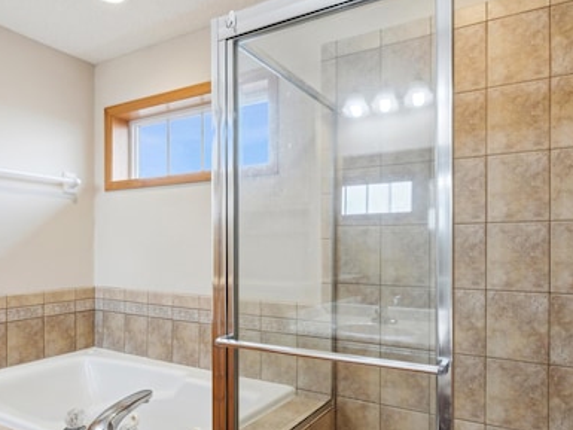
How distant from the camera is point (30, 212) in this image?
264cm

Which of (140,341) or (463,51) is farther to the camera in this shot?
(140,341)

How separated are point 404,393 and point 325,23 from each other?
1.31 m

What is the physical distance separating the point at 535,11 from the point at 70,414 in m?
2.51

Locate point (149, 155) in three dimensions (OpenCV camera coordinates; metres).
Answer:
(-0.91, -0.38, 2.96)

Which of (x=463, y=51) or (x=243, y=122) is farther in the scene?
(x=463, y=51)

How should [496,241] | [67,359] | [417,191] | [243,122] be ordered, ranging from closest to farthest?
[417,191] → [243,122] → [496,241] → [67,359]

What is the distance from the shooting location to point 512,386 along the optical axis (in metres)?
1.66

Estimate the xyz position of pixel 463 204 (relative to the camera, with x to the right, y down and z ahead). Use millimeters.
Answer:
(751, -38, 1833)

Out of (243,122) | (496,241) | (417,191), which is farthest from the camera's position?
(496,241)

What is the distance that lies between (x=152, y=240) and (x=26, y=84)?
3.84ft

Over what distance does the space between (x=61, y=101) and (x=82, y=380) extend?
175 centimetres

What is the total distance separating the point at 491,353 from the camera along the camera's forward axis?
5.63 feet

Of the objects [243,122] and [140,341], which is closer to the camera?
[243,122]

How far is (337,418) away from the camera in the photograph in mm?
1833

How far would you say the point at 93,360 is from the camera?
260 centimetres

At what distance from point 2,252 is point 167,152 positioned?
3.65 ft

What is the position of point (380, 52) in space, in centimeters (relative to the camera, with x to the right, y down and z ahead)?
(28, -48, 134)

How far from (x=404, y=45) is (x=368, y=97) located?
21 centimetres

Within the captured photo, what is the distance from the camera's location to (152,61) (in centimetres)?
282

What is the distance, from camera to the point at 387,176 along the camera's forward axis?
1341 millimetres

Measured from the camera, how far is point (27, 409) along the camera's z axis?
2246 mm

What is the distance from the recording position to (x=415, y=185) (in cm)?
122
